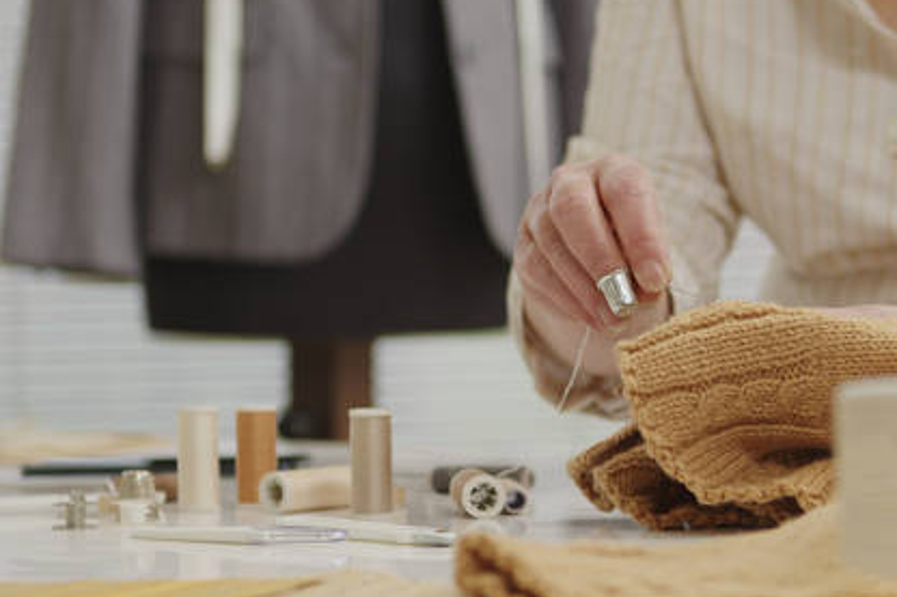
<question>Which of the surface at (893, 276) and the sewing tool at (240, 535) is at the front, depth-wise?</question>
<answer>The sewing tool at (240, 535)</answer>
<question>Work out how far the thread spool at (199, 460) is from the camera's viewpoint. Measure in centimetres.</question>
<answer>106.2 cm</answer>
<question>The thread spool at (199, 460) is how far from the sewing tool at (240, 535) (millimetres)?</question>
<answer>154 mm</answer>
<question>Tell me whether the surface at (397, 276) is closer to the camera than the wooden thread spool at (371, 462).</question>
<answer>Nope</answer>
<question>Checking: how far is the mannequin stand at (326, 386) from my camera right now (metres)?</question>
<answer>2.071 m</answer>
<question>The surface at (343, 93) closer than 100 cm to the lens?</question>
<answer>Nope</answer>
